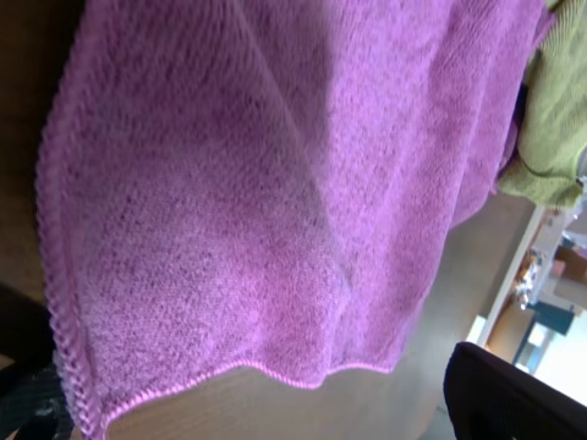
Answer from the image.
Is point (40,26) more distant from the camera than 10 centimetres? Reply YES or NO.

NO

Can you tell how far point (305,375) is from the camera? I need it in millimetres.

The distance from the camera to point (305,375) is 172 millimetres.

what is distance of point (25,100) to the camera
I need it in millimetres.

The camera is separated from point (25,100) by 67 millimetres.

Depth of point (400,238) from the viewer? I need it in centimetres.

Looking through the camera, point (400,238) is about 22.9 centimetres away.

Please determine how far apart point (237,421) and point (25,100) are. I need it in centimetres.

Measured point to point, point (237,421) and point (25,100) are 16.4 centimetres apart.

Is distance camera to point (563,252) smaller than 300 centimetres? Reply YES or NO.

YES

